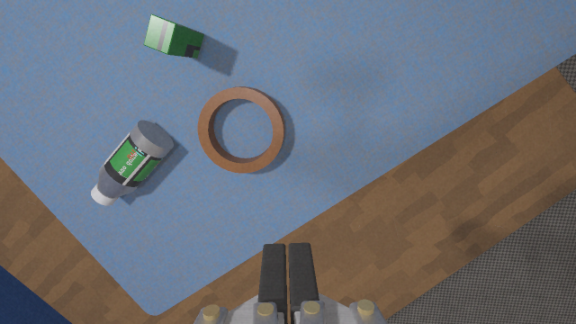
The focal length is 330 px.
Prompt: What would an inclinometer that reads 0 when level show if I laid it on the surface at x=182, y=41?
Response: 90 degrees.

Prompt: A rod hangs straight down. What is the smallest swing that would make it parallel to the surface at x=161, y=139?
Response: 0 degrees.

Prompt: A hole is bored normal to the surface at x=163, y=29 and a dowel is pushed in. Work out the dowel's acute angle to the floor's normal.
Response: 0 degrees.

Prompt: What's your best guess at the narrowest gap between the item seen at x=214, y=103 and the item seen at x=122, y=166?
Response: 36 mm.

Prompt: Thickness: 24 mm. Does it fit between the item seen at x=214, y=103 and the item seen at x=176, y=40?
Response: Yes.

